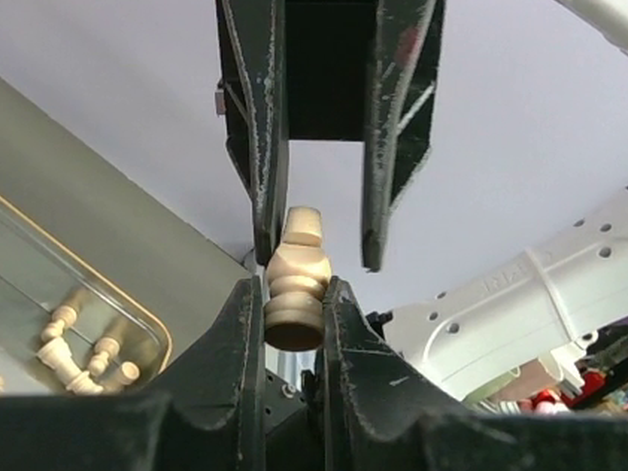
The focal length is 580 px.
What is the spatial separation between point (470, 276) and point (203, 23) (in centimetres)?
44.7

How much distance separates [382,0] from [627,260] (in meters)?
0.261

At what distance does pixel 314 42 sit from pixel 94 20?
18.50 inches

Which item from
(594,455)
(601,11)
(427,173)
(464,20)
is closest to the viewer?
(594,455)

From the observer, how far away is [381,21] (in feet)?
0.515

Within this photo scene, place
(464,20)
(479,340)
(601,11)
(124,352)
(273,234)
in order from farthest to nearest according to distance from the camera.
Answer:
(464,20) > (124,352) > (479,340) > (601,11) > (273,234)

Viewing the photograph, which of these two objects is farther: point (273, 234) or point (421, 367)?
point (421, 367)

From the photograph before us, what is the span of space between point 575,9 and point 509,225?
46.5 centimetres

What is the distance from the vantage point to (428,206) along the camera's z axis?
0.696 meters

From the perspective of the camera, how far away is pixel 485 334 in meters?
0.371

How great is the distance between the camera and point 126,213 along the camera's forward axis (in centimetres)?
55.2

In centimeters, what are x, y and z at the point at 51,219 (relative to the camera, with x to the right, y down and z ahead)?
(-21.5, -1.3, 46.9)

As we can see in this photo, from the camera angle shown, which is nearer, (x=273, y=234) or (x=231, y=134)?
(x=273, y=234)

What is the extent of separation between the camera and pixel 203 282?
22.71 inches

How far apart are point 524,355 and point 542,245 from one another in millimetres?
72

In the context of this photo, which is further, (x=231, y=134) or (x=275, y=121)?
(x=231, y=134)

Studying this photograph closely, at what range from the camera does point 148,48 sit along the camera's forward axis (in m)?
0.595

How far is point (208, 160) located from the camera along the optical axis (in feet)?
2.174

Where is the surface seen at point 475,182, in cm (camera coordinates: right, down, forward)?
(18.7, -6.2, 68.1)

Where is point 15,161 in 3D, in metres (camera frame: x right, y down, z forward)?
(-0.253, -0.063, 0.482)

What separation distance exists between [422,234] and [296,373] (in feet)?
0.793

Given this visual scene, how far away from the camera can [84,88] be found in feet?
2.001

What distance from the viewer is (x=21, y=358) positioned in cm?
36.0
